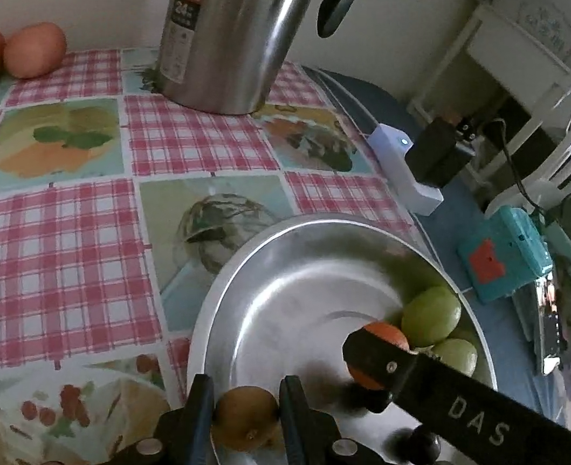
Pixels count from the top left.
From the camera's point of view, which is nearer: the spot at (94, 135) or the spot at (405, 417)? the spot at (405, 417)
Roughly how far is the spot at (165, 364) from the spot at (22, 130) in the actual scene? 23.4 centimetres
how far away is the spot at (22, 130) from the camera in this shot 20.9 centimetres
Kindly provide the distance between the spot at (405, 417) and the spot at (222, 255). 16.9 centimetres
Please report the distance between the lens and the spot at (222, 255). 21.2 centimetres
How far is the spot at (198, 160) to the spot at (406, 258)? 18.1 centimetres
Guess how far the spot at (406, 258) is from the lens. 24.9 centimetres
